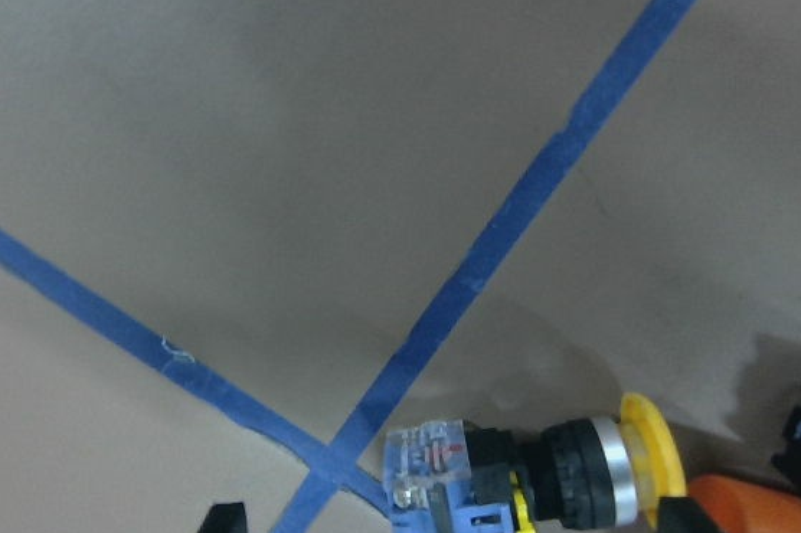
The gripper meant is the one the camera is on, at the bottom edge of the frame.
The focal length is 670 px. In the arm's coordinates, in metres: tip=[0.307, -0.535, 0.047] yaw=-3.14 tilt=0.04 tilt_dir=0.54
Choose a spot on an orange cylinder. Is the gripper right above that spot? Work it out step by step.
Orange cylinder: at (782, 532)
Going straight down, the gripper lands at: (445, 506)
Error right in the picture ≈ 0.087 m
Error up in the picture ≈ -0.012 m
Picture right, in the arm's axes = (cos(yaw), sin(yaw)) = (cos(-3.14), sin(-3.14)) = (-1.000, -0.002)
Picture up, in the arm's axes = (-sin(yaw), cos(yaw)) = (0.002, -1.000)
Move = error right * picture right + error up * picture up = 0.087 * (-1.000, -0.002) + (-0.012) * (0.002, -1.000) = (-0.087, 0.012) m
Goal = tip + move = (0.307, -0.535) + (-0.087, 0.012) = (0.220, -0.523) m
Length of the move = sqrt((-0.087)^2 + 0.012^2) = 0.088 m
Lined up (within 0.02 m)? 0.088 >= 0.02, so no
